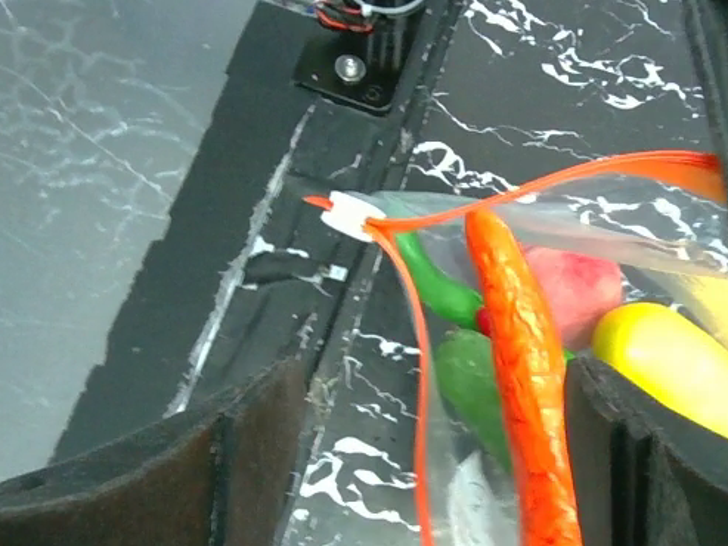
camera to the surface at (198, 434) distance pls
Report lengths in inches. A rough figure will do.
Its depth is about 4 in.
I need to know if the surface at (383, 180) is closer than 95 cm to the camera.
yes
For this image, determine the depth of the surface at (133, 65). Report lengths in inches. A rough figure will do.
Around 18 in.
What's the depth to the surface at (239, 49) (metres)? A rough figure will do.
The surface at (239, 49) sits about 0.46 m away.
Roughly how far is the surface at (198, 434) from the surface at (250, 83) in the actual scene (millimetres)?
Best guess: 385 mm.
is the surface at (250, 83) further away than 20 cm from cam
yes
